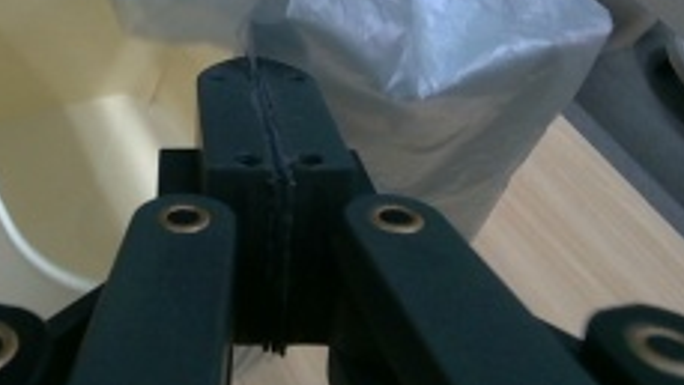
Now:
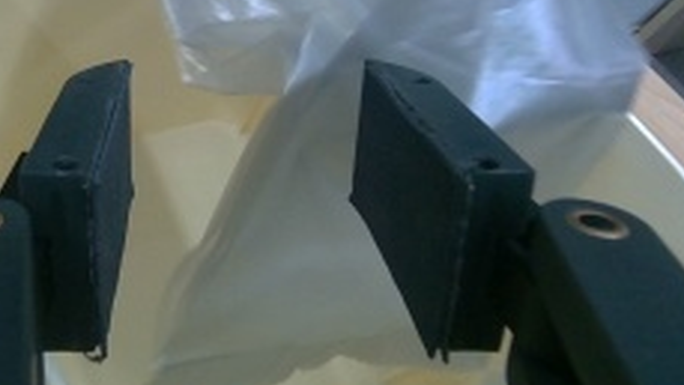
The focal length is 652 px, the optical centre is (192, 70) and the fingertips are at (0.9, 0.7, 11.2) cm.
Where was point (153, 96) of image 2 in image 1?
[74, 70]
